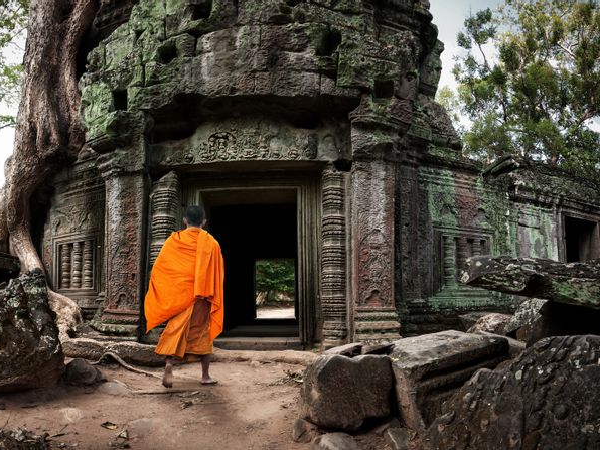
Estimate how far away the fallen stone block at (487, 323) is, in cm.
445.3
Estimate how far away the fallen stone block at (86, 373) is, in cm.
402.9
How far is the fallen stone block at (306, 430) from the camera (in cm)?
302.3
